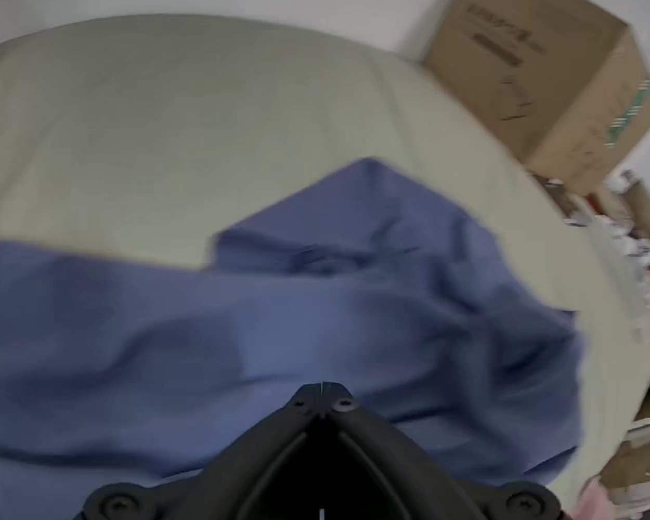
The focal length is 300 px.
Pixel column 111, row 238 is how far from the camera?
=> 19.2 cm or so.
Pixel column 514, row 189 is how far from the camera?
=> 49.2 cm or so.
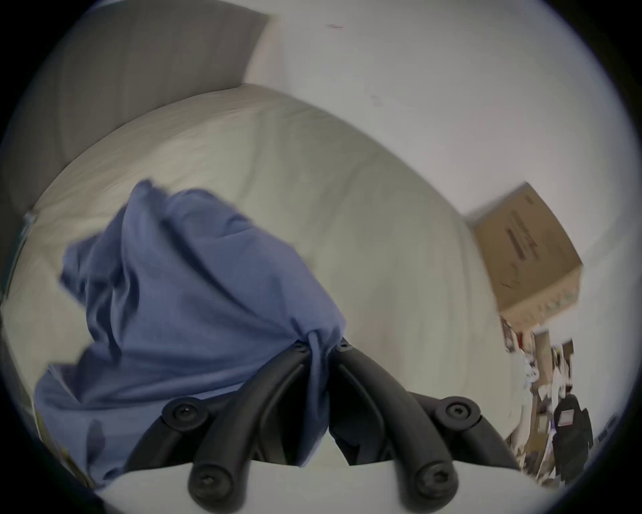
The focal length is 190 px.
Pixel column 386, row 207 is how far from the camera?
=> 44.5 cm or so.
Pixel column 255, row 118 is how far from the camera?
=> 39.2 cm or so.
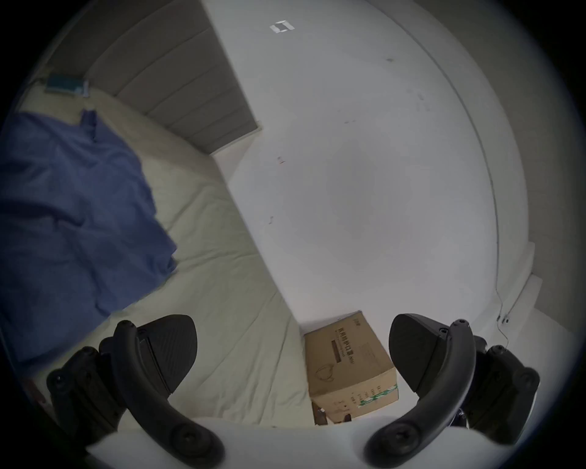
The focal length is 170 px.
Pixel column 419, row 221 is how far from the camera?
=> 111.0 cm or so.
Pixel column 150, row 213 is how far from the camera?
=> 30.4 cm or so.
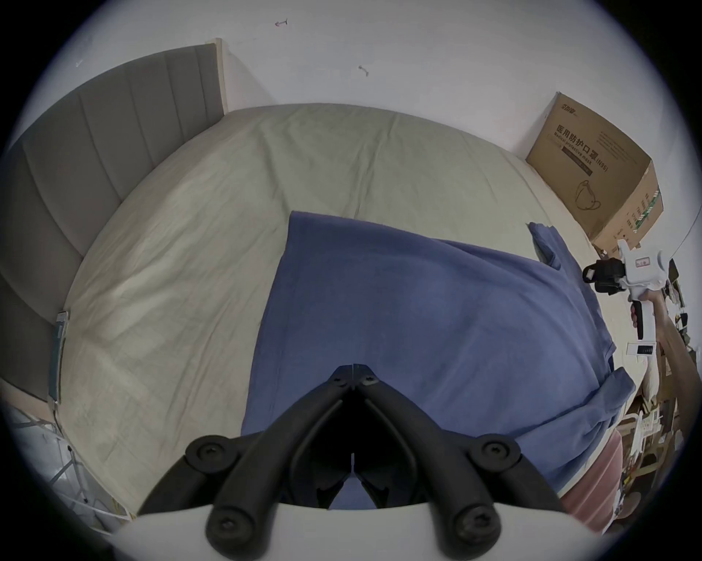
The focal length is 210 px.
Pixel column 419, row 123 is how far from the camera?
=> 58.8 cm or so.
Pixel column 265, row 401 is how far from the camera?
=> 13.8 cm or so.
